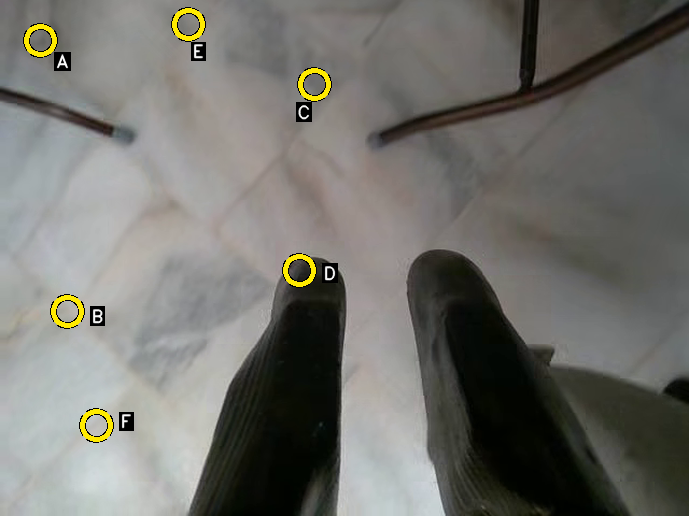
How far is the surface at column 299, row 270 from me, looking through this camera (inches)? around 3.9 inches
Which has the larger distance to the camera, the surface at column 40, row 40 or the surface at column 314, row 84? the surface at column 40, row 40
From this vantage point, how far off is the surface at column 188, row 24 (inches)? around 31.2 inches
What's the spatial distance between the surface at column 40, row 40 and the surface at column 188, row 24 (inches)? around 11.6 inches
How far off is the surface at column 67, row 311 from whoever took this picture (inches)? around 28.2 inches
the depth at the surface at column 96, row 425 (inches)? around 27.0 inches
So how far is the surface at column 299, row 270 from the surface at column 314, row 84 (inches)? around 26.7 inches
